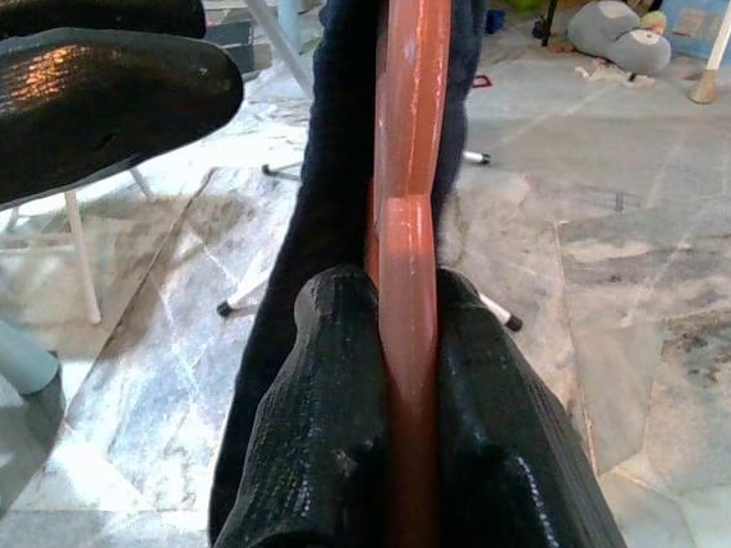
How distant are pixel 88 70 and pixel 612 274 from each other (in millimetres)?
1148

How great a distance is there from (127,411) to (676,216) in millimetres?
1243

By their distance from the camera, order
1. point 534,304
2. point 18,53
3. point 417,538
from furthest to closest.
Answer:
point 534,304
point 18,53
point 417,538

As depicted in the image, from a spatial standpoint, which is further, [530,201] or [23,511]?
[530,201]

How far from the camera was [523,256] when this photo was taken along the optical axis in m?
1.139

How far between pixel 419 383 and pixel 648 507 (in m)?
0.905

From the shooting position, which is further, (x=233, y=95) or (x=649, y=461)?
(x=649, y=461)

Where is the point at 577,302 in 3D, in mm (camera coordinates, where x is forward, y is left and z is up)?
(1045, -422, -56)

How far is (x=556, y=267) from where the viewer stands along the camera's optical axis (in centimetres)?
111.1

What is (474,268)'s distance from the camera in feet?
3.679

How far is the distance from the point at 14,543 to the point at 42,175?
1.007 metres

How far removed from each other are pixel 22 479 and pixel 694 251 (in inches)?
54.58

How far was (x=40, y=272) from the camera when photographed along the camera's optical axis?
1222mm

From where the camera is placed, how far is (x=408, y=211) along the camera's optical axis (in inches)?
2.87

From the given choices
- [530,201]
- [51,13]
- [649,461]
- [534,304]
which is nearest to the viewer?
[51,13]

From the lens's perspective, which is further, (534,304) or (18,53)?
(534,304)

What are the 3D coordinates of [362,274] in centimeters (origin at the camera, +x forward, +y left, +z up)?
(8.1, 0.0, 0.0)

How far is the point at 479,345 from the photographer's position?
0.217ft

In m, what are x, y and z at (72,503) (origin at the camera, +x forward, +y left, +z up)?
(0.862, 0.497, -0.390)

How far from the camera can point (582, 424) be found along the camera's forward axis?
87.8 centimetres

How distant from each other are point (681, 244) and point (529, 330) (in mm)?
425

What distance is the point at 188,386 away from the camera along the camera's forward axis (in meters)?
0.999

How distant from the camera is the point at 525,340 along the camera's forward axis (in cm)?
99.0
